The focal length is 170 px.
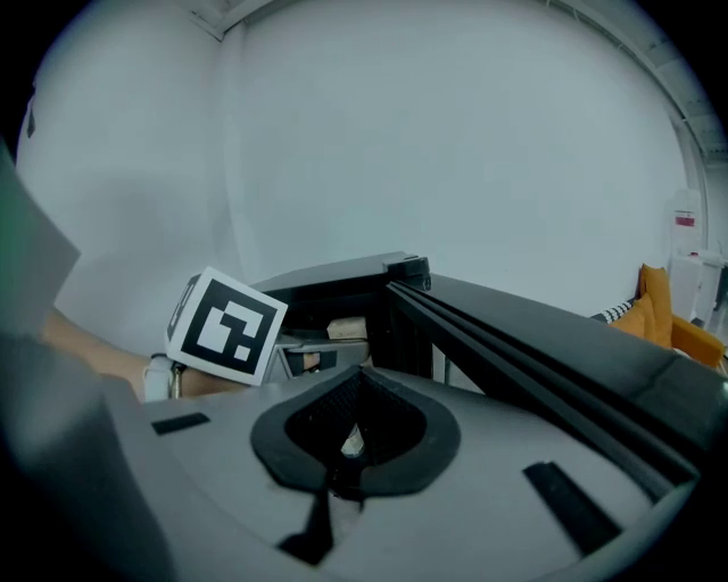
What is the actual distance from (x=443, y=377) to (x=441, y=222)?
1.481 feet

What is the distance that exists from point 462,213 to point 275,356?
0.556 metres

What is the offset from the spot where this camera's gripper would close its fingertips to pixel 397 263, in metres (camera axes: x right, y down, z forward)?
(0.037, -0.074, 0.048)

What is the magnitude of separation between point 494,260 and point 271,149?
2.805 feet

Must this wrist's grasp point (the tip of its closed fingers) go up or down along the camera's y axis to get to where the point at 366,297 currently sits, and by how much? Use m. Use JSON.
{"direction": "up", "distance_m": 0.040}

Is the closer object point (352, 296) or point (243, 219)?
point (352, 296)

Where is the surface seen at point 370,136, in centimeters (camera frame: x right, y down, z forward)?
(1.8, -45.7, 42.8)

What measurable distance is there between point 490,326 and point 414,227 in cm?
46.9

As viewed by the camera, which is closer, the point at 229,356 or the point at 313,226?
the point at 229,356

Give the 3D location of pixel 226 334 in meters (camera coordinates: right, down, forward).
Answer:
(-0.091, 0.033, 0.093)

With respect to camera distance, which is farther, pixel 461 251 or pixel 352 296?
pixel 461 251

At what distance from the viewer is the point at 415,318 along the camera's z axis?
11.5 centimetres

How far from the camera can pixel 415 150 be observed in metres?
0.419

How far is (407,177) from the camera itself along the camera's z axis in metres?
0.447

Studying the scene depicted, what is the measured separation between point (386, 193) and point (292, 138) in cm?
39.2

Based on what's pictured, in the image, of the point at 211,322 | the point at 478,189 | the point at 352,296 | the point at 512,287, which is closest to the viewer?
the point at 211,322

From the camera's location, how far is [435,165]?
422 mm

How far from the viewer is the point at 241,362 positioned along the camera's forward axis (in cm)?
9.6

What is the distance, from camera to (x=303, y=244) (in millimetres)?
556

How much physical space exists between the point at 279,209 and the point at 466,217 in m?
0.612

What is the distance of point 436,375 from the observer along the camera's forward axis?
143mm

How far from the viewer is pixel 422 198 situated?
17.96 inches

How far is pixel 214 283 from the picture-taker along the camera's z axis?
0.093 meters

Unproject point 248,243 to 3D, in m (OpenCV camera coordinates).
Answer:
(-0.440, -0.160, 0.570)

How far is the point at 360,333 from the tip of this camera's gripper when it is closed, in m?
0.122

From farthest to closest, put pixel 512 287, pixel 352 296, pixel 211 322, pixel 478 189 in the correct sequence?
pixel 512 287 → pixel 478 189 → pixel 352 296 → pixel 211 322

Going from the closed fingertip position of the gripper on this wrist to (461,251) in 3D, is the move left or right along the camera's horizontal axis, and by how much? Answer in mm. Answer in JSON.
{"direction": "right", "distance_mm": 303}
